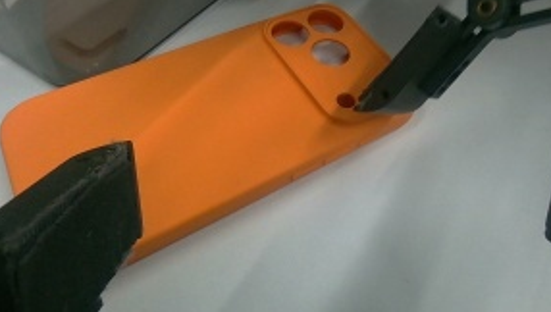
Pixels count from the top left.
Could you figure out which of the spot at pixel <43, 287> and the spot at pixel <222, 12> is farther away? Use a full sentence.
As for the spot at pixel <43, 287> and the spot at pixel <222, 12>, the farther away is the spot at pixel <222, 12>.

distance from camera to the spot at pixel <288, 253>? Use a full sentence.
The camera depth at the spot at pixel <288, 253> is 14.8 cm.

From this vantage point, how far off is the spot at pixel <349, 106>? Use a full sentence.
The camera is separated from the spot at pixel <349, 106> by 16.8 cm.

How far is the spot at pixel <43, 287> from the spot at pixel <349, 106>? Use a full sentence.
A straight line from the spot at pixel <43, 287> to the spot at pixel <349, 106> would be 12.7 cm long.

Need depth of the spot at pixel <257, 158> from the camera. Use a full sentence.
Relative to the camera, the spot at pixel <257, 158> sits at a depth of 15.4 cm.

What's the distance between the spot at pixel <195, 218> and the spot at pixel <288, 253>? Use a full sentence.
The distance from the spot at pixel <195, 218> to the spot at pixel <288, 253> is 3.4 cm.

